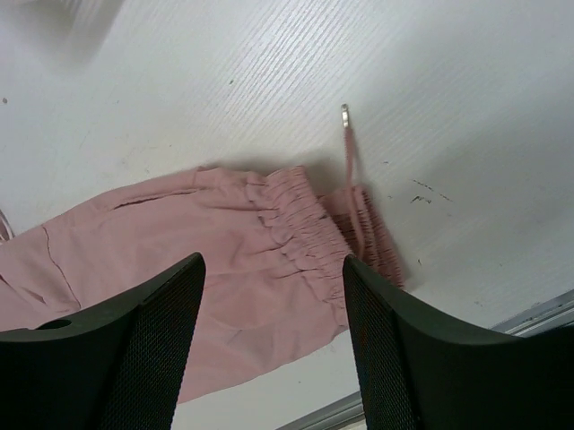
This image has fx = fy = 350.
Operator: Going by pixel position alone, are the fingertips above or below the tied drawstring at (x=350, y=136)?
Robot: Below
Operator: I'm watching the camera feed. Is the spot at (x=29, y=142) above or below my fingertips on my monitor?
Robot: Above
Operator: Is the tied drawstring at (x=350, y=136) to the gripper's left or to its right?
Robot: Right
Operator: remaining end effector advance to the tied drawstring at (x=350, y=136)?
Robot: Approximately 14.1 centimeters
